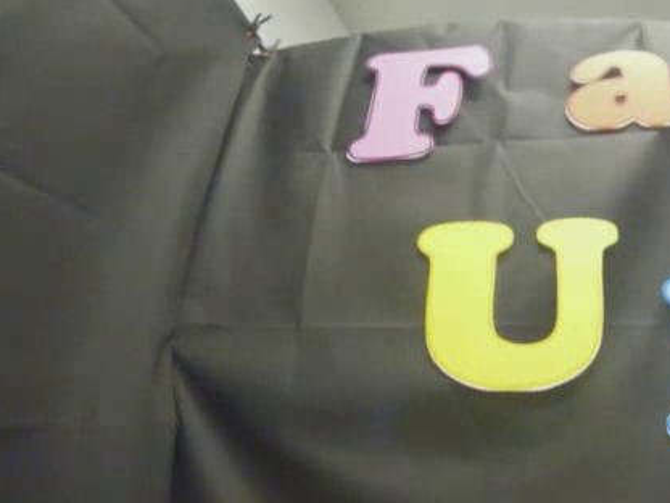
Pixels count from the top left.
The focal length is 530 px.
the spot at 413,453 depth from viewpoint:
793 millimeters
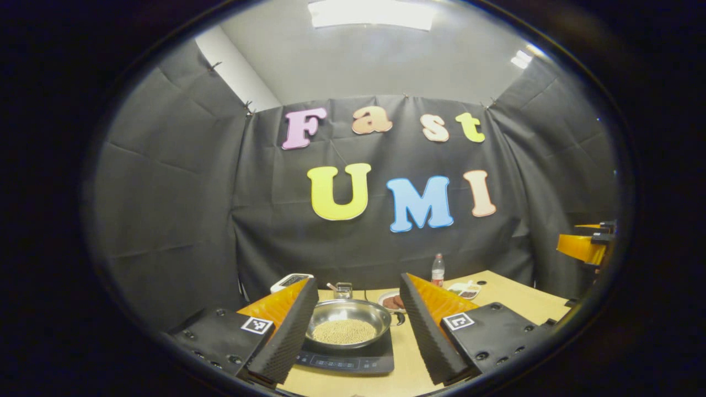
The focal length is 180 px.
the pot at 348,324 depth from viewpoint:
448 millimeters
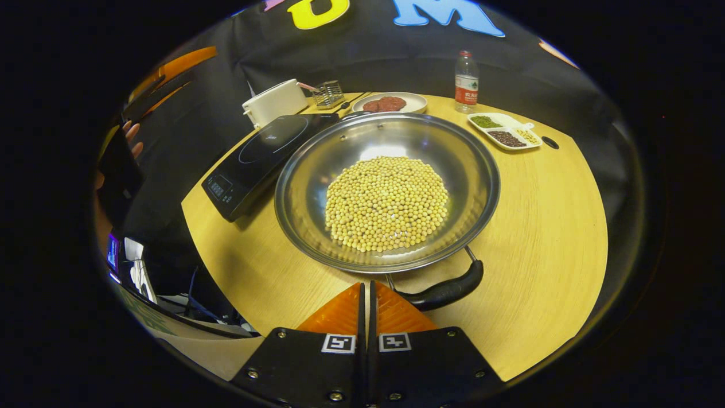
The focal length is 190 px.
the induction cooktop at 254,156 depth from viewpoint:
345 millimeters
